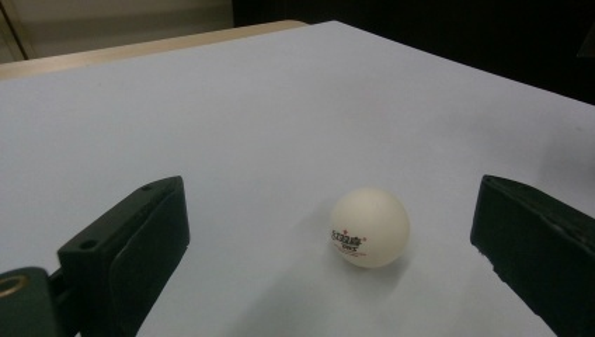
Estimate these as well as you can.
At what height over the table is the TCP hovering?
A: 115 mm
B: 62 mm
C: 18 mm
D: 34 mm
B: 62 mm
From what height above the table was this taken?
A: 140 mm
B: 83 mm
A: 140 mm
